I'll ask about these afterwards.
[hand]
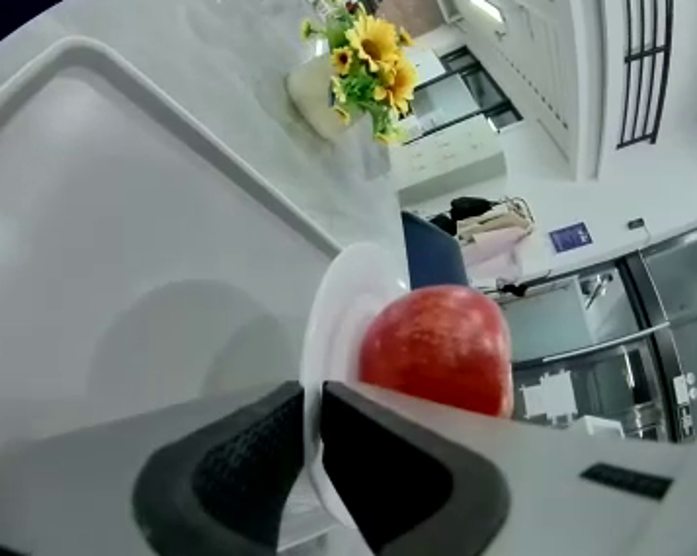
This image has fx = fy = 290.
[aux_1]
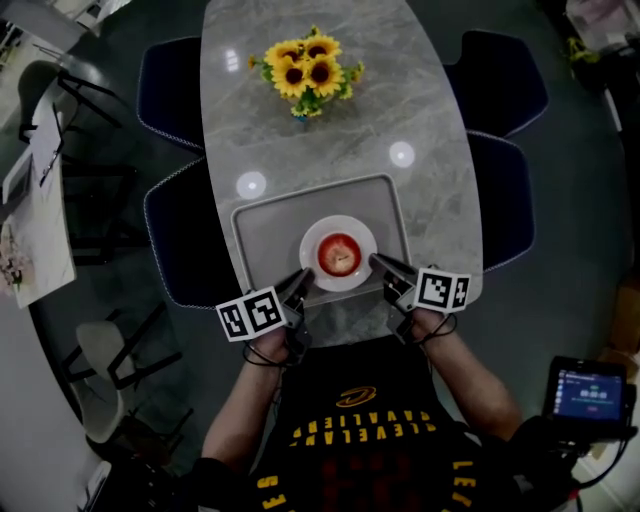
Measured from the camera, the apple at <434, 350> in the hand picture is 13 cm away.
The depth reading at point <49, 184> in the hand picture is 10 cm.
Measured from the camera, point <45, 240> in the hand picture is 9 cm away.
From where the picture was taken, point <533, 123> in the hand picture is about 367 cm away.
